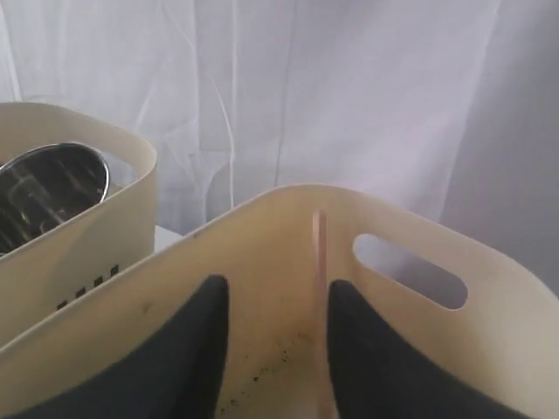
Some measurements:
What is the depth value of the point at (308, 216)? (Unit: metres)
0.290 metres
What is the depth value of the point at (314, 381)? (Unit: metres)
0.318 metres
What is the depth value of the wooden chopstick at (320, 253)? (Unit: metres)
0.308 metres
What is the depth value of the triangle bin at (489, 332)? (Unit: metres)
0.249 metres
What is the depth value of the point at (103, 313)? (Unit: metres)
0.188 metres
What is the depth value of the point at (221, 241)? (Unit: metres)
0.239 metres
